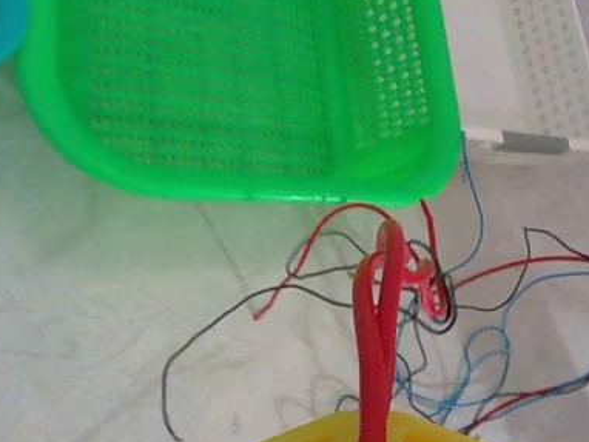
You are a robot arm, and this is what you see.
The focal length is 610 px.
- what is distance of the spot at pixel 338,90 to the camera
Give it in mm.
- Close to 475 mm.
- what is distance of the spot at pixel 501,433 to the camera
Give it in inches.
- Estimated at 18.6 in.
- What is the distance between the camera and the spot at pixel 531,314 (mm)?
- The camera is 523 mm from the spot at pixel 531,314.
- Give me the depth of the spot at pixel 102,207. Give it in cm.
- I'd estimate 37.7 cm.
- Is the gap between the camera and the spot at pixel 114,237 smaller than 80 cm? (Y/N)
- Y
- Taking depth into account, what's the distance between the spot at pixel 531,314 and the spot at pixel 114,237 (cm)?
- It's about 35.9 cm.
